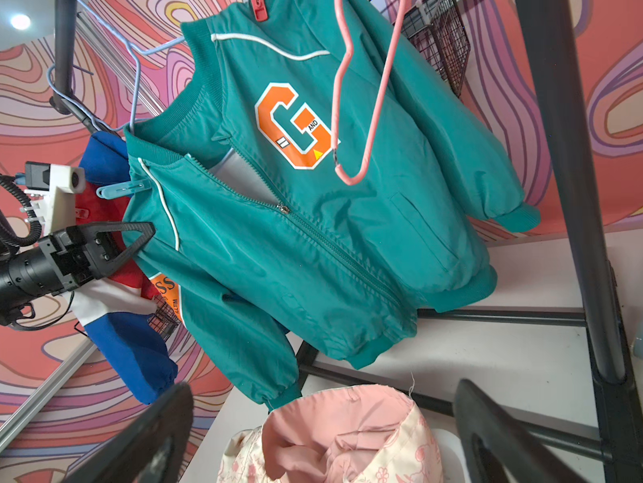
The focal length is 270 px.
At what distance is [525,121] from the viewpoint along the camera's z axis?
0.46m

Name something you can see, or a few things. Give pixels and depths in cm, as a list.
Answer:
- light-blue plastic clothespin (121, 190): 36.8 cm
- teal zip jacket (327, 251): 39.0 cm

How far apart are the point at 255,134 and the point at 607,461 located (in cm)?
52.0

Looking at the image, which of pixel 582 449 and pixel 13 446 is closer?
pixel 582 449

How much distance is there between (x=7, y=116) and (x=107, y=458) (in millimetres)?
940

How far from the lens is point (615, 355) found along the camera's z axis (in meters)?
0.29

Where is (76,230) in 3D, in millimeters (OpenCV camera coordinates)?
(-299, -12, 334)

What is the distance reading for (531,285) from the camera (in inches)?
19.19

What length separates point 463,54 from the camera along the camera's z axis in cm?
42.5

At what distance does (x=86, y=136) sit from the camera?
714mm

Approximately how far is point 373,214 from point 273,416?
31.6cm

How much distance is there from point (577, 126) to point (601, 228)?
9.0cm

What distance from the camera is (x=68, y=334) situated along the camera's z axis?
0.64 metres

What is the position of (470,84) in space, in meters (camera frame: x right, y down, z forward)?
(0.254, -0.249, 0.456)

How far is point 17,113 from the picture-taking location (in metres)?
0.64

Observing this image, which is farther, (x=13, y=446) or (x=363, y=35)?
(x=13, y=446)

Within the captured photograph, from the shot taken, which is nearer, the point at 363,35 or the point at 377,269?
the point at 363,35

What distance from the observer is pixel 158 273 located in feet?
1.34
